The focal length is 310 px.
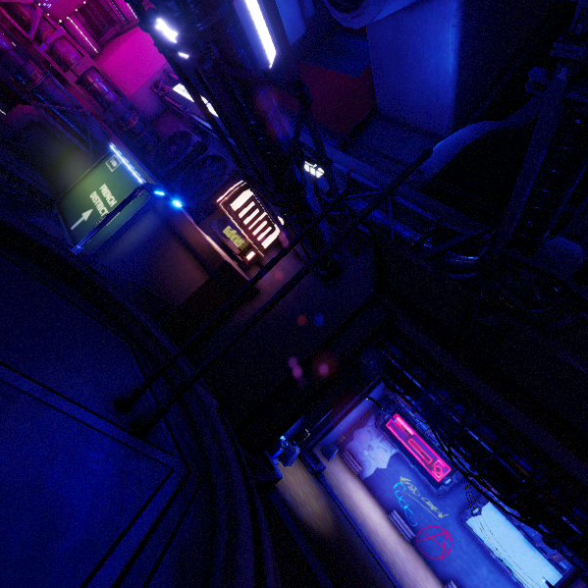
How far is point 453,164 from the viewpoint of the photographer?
1707 centimetres

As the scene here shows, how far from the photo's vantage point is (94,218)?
1824 cm

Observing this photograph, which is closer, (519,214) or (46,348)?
(46,348)

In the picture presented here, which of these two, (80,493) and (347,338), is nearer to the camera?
(80,493)

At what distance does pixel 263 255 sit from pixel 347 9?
14.2m

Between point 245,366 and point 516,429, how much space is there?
11.5m

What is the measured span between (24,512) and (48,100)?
2670 centimetres

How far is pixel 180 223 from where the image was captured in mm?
15680

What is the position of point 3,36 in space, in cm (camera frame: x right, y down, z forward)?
(-1630, -1442, 1734)

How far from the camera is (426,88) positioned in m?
22.2

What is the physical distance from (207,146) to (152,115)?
9.85 metres

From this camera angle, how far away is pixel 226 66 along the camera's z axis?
657cm

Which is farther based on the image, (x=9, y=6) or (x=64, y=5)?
(x=64, y=5)

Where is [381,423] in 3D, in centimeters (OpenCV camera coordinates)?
(832, 1237, 3012)

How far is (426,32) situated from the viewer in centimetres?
1920

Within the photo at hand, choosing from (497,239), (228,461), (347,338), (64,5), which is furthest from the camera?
(64,5)

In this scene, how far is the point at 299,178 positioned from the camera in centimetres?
997

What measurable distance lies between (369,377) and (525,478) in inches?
364

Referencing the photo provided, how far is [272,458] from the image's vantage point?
1645cm

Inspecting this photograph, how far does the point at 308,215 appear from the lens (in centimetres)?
1098

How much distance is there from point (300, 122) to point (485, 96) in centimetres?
2268

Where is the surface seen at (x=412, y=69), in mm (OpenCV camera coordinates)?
(8173, -15497, 21830)

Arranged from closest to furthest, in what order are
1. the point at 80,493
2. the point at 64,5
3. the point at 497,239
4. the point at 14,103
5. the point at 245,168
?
the point at 80,493 < the point at 497,239 < the point at 245,168 < the point at 64,5 < the point at 14,103
